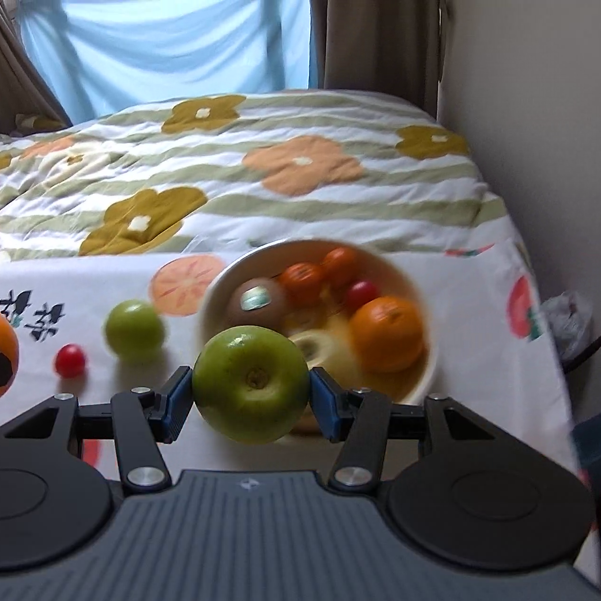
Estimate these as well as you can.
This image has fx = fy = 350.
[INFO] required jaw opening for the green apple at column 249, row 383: 1.7 inches.
